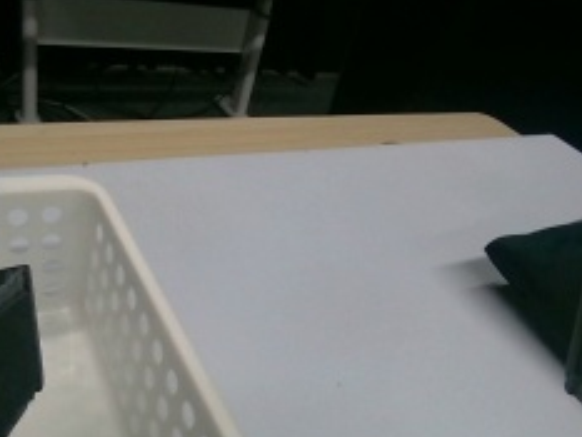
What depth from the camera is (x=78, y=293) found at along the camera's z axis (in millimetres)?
263

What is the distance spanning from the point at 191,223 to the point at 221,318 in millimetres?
86

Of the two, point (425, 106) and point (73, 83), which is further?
point (73, 83)

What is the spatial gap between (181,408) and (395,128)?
531 millimetres

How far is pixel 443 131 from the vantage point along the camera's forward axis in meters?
0.691

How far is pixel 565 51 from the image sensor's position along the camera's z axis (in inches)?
54.32

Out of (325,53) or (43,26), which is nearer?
(43,26)

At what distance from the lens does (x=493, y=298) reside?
395mm

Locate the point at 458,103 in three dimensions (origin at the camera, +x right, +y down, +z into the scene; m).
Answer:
(0.506, -0.347, 1.710)

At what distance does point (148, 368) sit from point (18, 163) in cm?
26.3

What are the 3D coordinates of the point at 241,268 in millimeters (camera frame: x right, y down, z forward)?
(-32, 32, 344)

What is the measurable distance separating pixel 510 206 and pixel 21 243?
0.435 metres

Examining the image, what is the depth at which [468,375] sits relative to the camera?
1.065 ft

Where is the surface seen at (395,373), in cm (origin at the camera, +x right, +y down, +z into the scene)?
(6.0, 8.9, 31.0)

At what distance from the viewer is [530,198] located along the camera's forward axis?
55.0 cm

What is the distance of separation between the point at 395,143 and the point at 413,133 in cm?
4.7

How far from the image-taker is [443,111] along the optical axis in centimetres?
174.2

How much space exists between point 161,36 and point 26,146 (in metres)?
1.464

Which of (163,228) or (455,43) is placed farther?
(455,43)

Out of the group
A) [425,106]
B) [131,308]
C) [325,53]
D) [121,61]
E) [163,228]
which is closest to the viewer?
[131,308]

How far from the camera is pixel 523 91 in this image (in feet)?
4.939

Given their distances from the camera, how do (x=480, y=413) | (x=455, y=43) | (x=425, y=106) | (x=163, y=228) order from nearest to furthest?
1. (x=480, y=413)
2. (x=163, y=228)
3. (x=455, y=43)
4. (x=425, y=106)

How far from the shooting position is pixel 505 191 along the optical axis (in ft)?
1.799
